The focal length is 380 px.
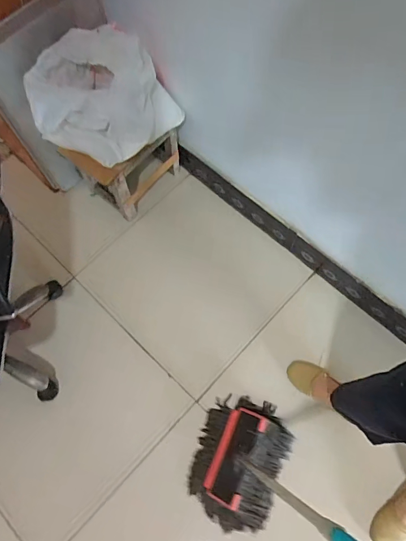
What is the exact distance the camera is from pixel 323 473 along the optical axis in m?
1.203

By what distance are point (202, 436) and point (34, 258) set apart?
87.4 centimetres

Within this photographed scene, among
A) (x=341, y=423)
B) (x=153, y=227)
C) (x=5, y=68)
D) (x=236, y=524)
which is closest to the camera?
(x=5, y=68)

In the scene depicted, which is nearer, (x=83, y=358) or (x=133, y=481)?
(x=133, y=481)

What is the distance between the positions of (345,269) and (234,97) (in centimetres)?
65.6

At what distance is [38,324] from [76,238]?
1.208 feet

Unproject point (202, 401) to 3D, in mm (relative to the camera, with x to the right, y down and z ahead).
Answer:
(-1, 428, 1246)

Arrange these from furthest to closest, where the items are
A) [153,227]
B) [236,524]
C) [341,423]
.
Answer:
[153,227]
[341,423]
[236,524]

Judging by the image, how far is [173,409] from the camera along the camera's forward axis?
123.3 centimetres

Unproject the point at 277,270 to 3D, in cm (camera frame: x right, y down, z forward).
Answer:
(29.3, 0.1, 150.9)

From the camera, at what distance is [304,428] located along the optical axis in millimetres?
1267

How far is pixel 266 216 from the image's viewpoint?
1.395 meters

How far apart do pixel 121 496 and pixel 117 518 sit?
0.193ft

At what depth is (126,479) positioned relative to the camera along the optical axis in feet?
3.778

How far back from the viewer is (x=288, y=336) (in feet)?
4.479

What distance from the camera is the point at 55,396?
1.253 meters

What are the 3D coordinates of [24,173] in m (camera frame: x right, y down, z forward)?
(-0.690, -0.376, 1.477)

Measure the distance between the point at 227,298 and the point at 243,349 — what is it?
0.694ft

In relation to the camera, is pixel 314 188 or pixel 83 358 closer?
pixel 314 188

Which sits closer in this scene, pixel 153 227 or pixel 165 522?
pixel 165 522

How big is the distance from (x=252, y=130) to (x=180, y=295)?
0.640m

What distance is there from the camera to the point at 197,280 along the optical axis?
4.911ft

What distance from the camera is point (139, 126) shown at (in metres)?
1.089
